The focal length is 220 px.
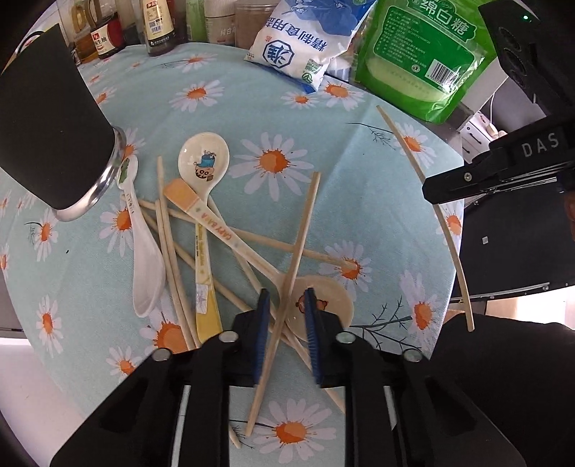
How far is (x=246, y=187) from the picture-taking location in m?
0.163

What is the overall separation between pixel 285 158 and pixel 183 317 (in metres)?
0.143

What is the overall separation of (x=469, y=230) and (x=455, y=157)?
0.965m

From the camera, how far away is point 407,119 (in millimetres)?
213

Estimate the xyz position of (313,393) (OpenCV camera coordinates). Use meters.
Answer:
(0.017, 0.106, 0.125)

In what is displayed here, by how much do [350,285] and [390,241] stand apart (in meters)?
0.049

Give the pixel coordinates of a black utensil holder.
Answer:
[50, 125]

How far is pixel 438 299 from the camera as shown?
15.4 centimetres

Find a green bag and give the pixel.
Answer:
(423, 54)

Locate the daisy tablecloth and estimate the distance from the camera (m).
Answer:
(323, 125), 0.192 m

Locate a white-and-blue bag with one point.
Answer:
(299, 39)

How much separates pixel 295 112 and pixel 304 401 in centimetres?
24.6

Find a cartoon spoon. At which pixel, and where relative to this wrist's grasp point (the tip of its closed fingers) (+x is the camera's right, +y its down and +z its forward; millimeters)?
(331, 301), offset (28, 5, 8)

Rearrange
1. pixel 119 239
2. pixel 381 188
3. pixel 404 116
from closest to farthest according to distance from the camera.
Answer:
pixel 119 239 < pixel 381 188 < pixel 404 116

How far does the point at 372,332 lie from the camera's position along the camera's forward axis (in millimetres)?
142

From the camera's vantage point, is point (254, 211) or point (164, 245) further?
point (254, 211)

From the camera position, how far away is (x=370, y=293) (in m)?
0.150

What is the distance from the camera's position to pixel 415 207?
0.580 ft

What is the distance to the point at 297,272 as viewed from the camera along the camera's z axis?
0.149 metres

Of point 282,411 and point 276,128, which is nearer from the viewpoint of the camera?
point 282,411

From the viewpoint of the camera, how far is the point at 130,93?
0.189 meters

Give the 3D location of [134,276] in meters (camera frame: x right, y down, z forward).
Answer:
(-0.110, 0.026, 0.129)
